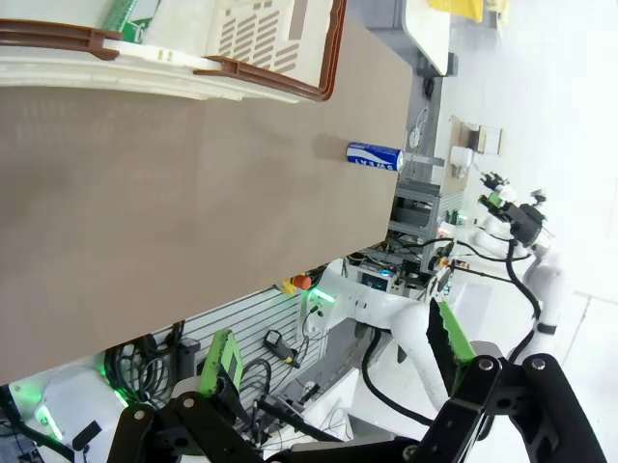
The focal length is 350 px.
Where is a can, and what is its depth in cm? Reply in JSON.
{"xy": [368, 154], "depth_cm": 78.5}
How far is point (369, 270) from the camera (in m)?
3.060
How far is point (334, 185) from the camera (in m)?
0.805
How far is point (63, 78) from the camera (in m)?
0.236
